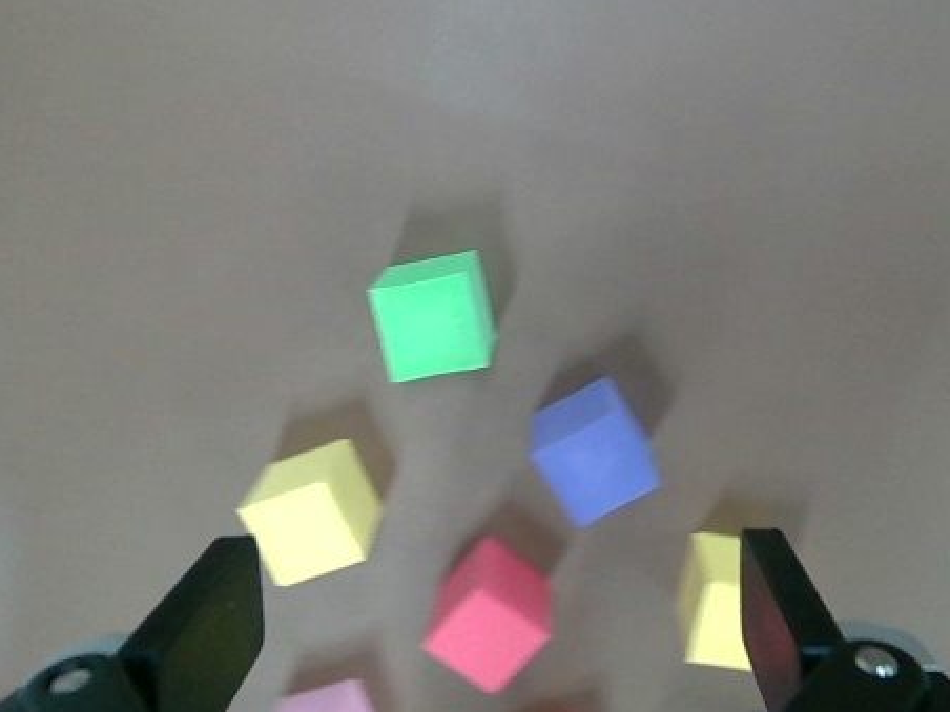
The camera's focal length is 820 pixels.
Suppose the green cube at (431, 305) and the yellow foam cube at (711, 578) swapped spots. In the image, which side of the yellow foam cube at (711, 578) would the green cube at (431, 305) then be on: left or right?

right

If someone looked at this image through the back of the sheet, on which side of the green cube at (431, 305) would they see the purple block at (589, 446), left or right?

left

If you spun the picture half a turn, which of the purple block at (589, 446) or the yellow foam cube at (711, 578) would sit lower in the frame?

the purple block

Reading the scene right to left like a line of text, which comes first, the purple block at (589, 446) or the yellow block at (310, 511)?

the purple block

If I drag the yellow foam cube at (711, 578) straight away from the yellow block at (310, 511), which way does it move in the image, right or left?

right

